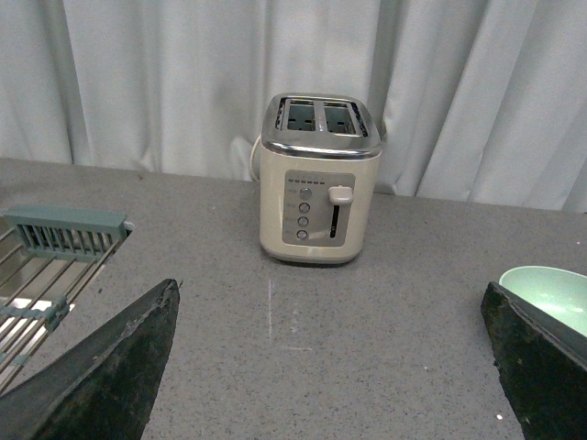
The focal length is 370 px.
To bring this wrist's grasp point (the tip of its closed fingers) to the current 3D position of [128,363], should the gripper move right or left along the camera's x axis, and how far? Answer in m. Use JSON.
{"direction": "left", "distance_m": 0.044}

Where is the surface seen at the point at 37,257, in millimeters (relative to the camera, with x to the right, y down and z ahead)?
(-433, 54, 613)

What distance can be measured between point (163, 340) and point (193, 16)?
638mm

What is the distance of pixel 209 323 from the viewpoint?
430mm

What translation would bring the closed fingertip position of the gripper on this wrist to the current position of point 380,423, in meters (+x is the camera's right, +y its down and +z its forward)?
(0.072, 0.169, 0.241)

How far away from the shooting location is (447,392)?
1.225 ft

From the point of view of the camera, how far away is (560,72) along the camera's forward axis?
1.879 ft

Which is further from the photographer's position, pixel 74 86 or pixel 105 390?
pixel 74 86

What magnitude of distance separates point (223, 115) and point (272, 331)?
425 mm

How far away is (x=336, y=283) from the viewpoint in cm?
50.0

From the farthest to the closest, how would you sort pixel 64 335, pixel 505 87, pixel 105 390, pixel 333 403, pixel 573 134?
pixel 573 134
pixel 505 87
pixel 64 335
pixel 333 403
pixel 105 390

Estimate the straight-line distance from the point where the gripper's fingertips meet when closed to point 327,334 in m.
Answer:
0.345

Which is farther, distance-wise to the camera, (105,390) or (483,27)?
(483,27)

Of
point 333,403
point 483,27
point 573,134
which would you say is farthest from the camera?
point 573,134

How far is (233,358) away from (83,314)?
0.195 metres

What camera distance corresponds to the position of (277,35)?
0.594 metres

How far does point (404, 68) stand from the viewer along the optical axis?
57.0 centimetres

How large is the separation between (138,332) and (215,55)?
622 millimetres

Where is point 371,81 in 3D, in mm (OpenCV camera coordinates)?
(130, -241, 610)

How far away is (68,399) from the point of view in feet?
0.195

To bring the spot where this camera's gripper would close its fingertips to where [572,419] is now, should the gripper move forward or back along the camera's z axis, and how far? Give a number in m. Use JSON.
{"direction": "back", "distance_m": 0.031}

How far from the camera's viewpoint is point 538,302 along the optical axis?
461 mm

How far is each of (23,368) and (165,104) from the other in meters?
0.483

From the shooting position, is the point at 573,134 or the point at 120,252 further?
the point at 573,134

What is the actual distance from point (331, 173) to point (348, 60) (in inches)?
10.28

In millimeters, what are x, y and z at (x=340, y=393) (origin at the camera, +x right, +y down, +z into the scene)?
(48, 169, 366)

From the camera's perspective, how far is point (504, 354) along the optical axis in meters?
0.088
